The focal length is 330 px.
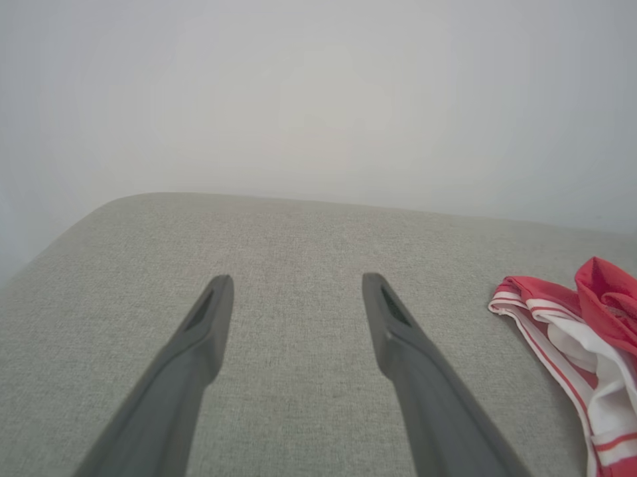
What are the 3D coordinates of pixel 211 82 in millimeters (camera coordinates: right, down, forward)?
(-176, -257, 517)

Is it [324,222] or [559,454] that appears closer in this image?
[559,454]

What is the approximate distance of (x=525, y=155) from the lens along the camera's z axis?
2.000 ft

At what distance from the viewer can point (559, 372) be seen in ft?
0.728

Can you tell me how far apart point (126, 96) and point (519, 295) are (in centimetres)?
61.7

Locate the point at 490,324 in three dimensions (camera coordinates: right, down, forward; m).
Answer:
(0.128, 0.064, 0.249)

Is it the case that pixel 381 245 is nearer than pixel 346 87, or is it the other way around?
pixel 381 245

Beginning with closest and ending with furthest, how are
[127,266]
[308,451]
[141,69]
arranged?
[308,451] < [127,266] < [141,69]

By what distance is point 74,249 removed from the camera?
0.316 m

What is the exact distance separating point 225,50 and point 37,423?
514mm

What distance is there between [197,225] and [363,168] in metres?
0.362

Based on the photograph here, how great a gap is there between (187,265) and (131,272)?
1.96 inches

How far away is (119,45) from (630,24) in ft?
2.642

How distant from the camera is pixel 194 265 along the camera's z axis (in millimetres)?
292

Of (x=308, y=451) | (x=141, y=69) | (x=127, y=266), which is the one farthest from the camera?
(x=141, y=69)

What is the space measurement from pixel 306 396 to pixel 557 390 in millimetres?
162

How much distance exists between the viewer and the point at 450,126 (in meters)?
0.575

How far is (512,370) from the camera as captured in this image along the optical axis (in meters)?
0.221

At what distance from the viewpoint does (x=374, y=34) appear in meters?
0.489

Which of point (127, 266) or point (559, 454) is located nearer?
point (559, 454)

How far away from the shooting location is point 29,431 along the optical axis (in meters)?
0.174

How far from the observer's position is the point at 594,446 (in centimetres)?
18.7

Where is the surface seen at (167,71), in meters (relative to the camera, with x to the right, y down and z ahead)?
(-0.245, -0.273, 0.504)
